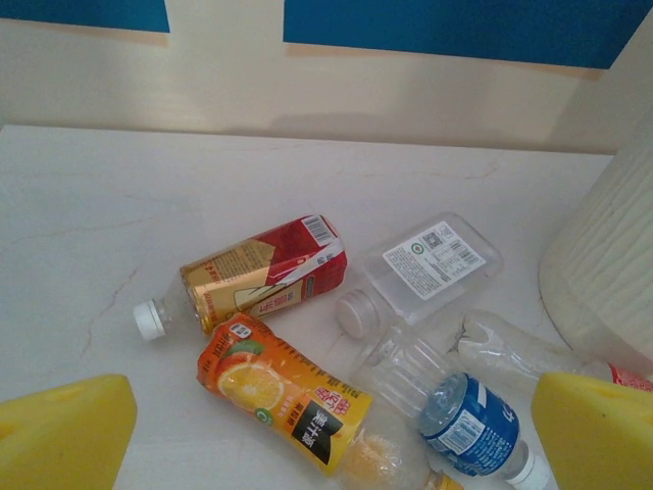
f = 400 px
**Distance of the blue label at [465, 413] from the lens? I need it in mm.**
276 mm

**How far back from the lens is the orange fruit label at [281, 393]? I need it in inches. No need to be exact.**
11 in

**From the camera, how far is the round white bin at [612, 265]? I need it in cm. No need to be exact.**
33 cm

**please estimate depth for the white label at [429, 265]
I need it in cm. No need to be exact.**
37 cm

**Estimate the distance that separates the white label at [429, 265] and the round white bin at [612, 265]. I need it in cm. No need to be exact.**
15 cm

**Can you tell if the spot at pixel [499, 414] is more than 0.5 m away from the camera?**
no

